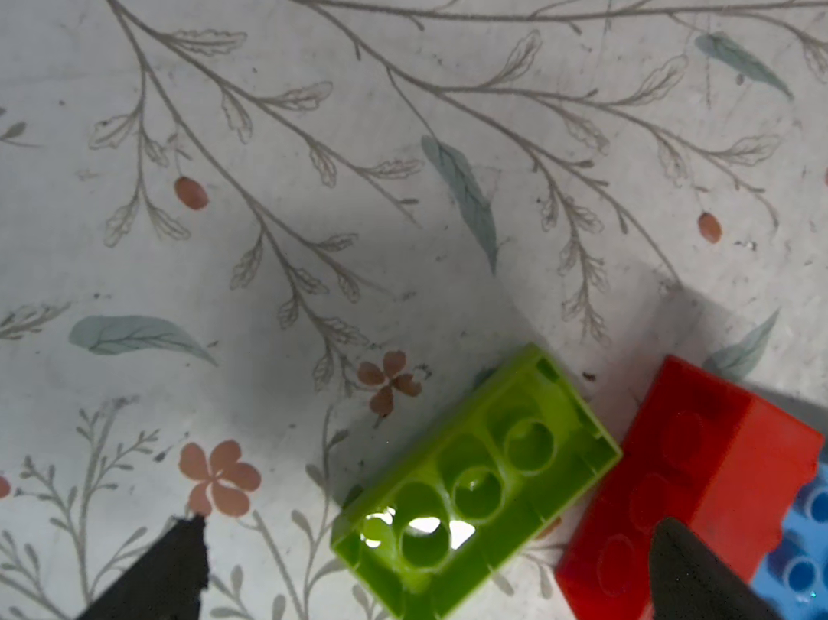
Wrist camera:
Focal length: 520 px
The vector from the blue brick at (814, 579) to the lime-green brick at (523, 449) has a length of 7 centimetres.
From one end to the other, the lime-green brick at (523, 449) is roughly 6 centimetres.
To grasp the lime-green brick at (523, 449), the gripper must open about 3 centimetres.
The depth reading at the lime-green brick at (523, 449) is 12 centimetres.
